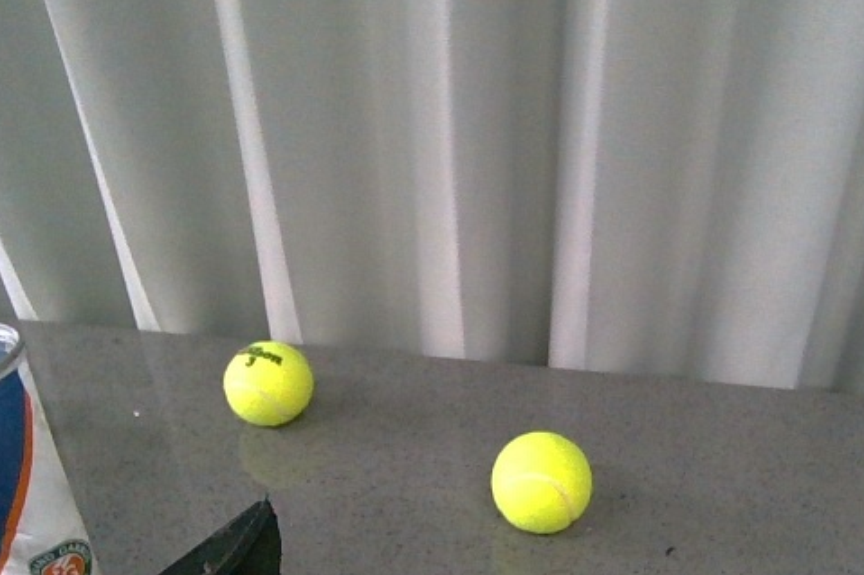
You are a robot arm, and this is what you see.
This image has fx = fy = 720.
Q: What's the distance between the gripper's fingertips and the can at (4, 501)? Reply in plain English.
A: Straight-line range from the fingertips to the can at (4, 501): 0.23 m.
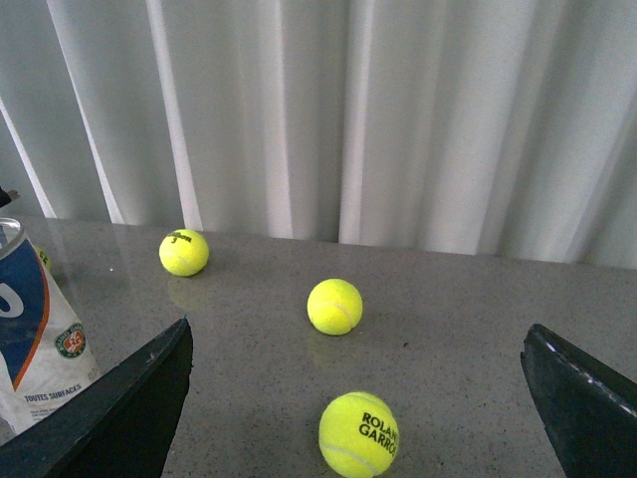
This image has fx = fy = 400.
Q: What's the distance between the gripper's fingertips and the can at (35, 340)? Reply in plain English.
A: Straight-line range from the fingertips to the can at (35, 340): 0.24 m.
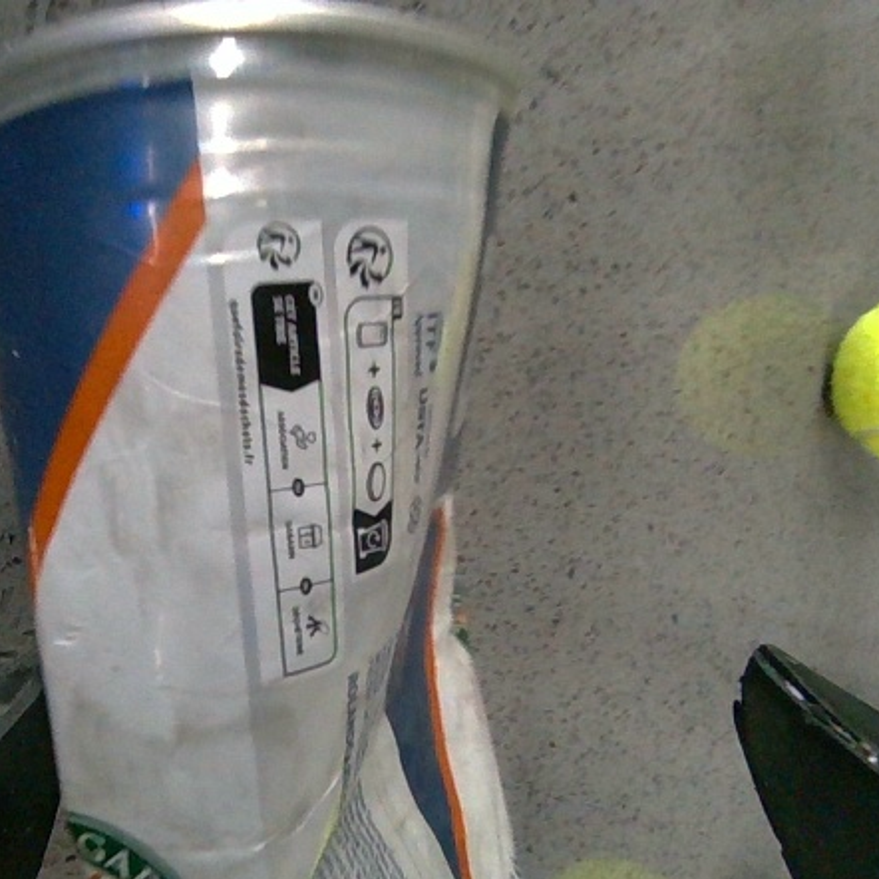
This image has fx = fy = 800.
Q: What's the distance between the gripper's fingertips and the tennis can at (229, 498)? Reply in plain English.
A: Straight-line range from the fingertips to the tennis can at (229, 498): 0.04 m.
